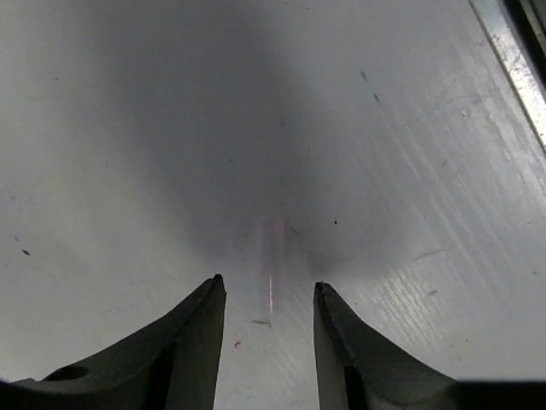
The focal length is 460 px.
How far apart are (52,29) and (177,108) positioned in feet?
0.145

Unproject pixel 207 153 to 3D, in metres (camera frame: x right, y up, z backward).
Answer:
(-0.021, 0.016, -0.150)

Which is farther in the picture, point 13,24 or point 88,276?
point 88,276

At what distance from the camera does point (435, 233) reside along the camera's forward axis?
0.147 metres

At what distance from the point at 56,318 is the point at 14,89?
8.8cm

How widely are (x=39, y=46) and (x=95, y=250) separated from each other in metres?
0.070

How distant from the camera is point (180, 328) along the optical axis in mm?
98

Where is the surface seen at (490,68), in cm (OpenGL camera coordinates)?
(6.1, 3.8, -12.9)

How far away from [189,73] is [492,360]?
143 millimetres

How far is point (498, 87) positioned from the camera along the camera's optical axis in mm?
130

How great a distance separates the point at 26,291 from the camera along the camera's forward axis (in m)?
0.181

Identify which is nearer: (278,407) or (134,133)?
(134,133)

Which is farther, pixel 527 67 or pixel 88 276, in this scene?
pixel 88 276

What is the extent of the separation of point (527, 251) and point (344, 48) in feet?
0.284

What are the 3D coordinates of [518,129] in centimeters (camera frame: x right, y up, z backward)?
(7.2, 2.2, -13.3)

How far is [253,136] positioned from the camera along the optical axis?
0.479 ft

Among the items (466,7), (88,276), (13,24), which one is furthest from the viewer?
(88,276)

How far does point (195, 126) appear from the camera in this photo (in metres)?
0.148

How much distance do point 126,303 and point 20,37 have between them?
9.6 cm

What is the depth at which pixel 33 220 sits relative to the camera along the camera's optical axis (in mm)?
169

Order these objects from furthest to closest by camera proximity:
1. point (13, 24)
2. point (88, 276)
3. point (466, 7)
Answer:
point (88, 276) > point (13, 24) > point (466, 7)

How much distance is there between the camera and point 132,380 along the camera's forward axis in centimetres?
6.8

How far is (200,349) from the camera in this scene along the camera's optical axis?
0.108 meters
